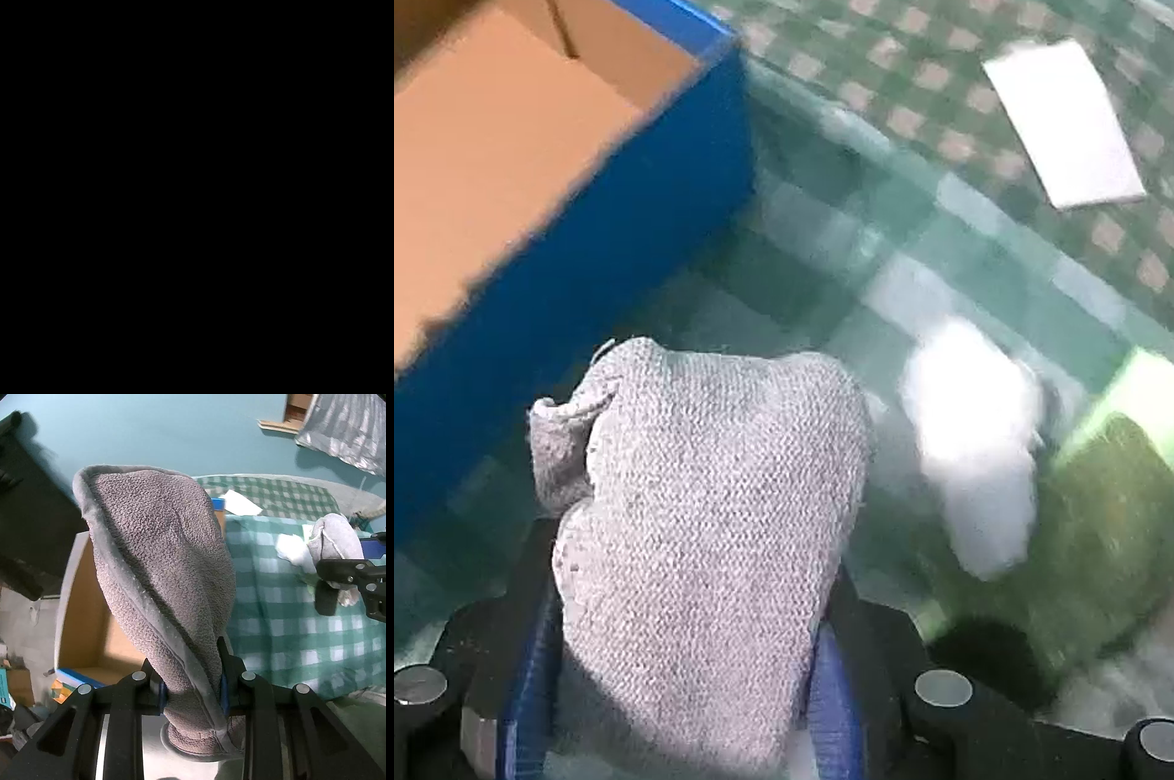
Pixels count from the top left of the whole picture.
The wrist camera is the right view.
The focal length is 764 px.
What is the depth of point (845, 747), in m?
0.072
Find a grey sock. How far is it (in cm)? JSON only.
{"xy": [711, 528], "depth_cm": 9.3}
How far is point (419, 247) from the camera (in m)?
0.356
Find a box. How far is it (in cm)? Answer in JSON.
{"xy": [514, 170], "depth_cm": 36.1}
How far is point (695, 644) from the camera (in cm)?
9.1
